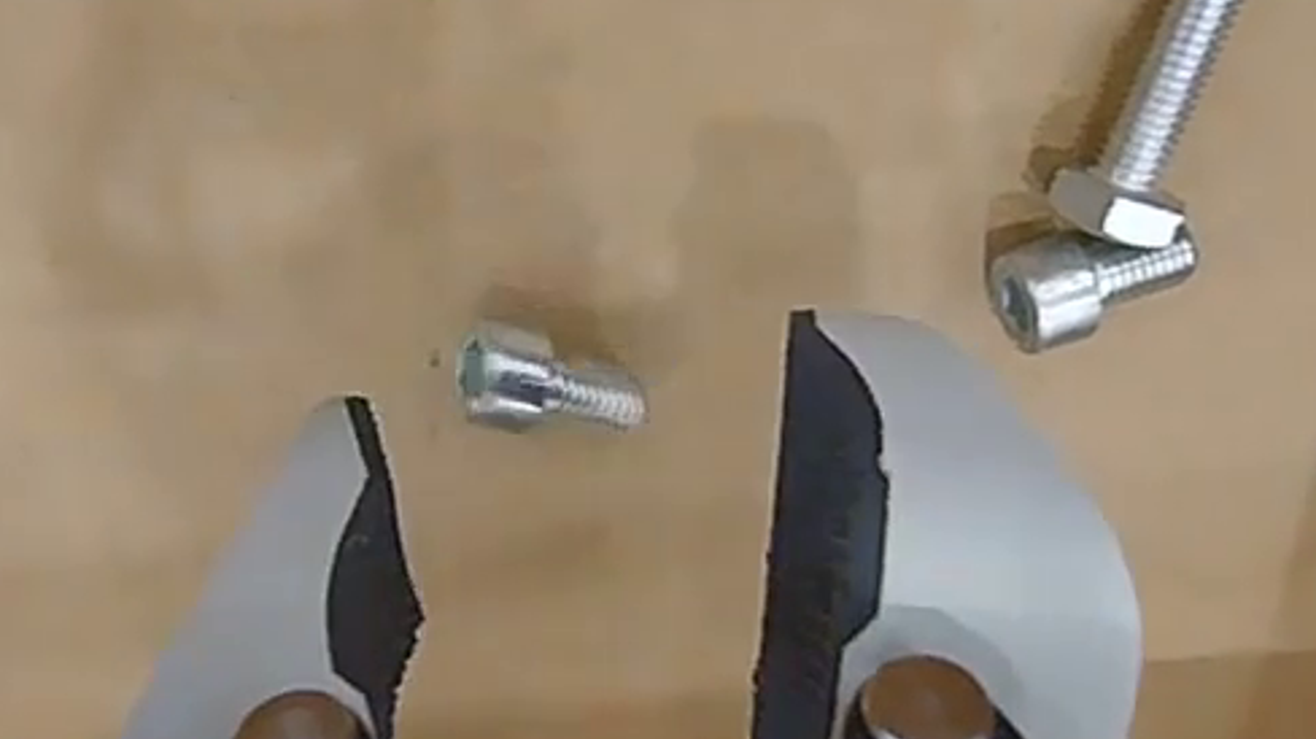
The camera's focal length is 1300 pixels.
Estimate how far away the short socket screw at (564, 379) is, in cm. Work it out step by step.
Physical size ≈ 2.1 cm
Endpoints: (455, 370), (643, 387)
Size in pixels = √((643 - 455)² + (387 - 370)²) = 189 px
Depth = focal length × physical size / size in pixels = 1300 × 2.1 / 189 = 14.4 cm
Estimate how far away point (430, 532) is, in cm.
16.4
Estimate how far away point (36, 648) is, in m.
0.17
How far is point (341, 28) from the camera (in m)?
0.13
